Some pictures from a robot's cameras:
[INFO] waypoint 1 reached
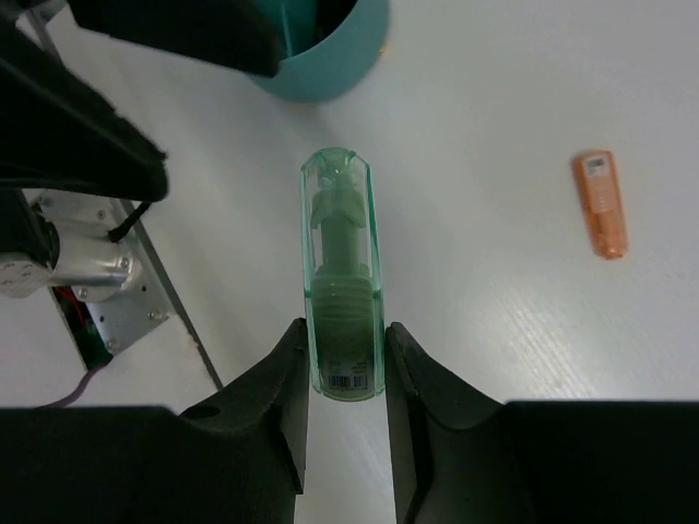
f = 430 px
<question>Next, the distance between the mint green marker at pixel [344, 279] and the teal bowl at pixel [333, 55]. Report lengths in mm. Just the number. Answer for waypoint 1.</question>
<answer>249</answer>
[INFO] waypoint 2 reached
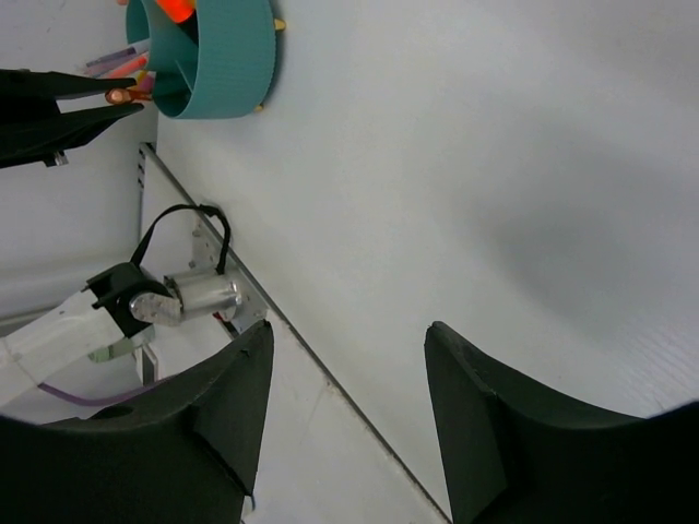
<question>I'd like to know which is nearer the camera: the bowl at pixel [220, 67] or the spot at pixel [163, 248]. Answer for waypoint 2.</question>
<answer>bowl at pixel [220, 67]</answer>
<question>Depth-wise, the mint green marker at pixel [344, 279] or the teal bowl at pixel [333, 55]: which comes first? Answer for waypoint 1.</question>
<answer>mint green marker</answer>
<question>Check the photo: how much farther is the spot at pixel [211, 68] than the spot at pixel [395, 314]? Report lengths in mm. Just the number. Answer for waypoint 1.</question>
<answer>57</answer>
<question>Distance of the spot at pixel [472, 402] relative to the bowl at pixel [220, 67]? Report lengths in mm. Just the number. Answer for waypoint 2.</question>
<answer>387</answer>
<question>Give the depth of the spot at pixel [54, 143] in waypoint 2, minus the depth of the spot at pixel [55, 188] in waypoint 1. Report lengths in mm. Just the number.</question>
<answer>252</answer>
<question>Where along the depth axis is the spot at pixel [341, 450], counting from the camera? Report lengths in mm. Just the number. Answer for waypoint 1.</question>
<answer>381</answer>
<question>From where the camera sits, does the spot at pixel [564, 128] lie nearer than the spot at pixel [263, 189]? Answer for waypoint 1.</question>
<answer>Yes</answer>
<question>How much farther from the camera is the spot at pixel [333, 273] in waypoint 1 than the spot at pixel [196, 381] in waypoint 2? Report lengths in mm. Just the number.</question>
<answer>39</answer>
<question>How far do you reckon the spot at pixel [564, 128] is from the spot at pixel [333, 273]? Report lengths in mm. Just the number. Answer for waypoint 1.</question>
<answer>300</answer>
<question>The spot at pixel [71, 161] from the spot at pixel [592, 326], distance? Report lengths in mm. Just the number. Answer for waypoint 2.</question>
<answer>813</answer>
